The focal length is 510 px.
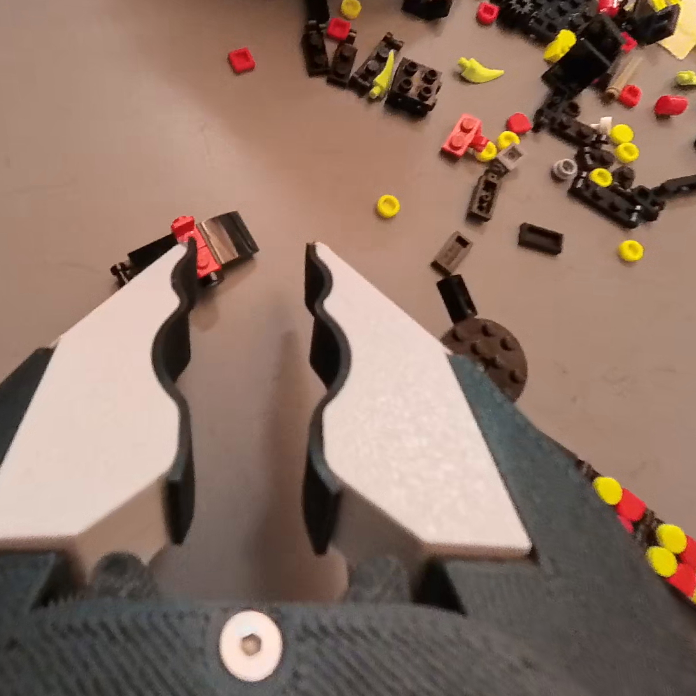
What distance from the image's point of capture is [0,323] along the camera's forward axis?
14.3 cm

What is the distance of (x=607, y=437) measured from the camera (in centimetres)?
20.2

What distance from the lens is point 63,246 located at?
0.151 meters

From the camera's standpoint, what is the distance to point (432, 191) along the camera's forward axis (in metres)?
0.196

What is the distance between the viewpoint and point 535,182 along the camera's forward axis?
0.210 meters

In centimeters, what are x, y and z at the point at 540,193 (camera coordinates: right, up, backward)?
(7.1, 6.2, -21.0)

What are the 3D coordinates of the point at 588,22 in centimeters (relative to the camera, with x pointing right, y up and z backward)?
(9.9, 14.0, -22.5)

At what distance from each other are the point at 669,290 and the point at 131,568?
22.1cm

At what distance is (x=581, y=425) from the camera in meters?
0.199

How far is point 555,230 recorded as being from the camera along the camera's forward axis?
8.23 inches

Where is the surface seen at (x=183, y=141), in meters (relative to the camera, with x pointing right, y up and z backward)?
(-0.059, 0.075, -0.168)

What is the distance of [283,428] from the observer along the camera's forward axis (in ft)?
0.547

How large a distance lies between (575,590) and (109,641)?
0.168 ft

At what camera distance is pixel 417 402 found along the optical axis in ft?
0.288

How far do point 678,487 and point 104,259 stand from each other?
8.27 inches
